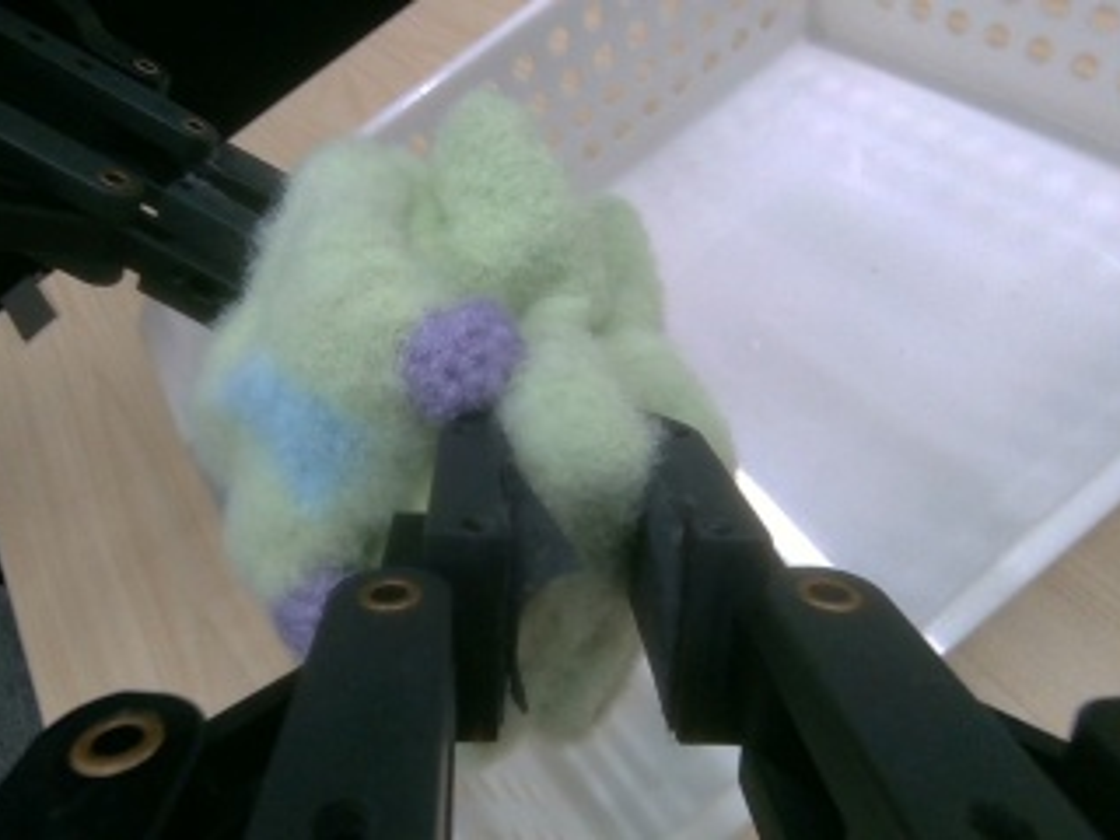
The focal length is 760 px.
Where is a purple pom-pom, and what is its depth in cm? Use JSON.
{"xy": [463, 348], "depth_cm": 8.7}
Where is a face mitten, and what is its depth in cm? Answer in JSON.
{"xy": [453, 295], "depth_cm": 9.4}
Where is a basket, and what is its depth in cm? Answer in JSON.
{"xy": [922, 176], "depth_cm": 26.5}
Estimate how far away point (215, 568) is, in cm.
27.6
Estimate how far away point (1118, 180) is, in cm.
24.1
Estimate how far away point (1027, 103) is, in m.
0.254
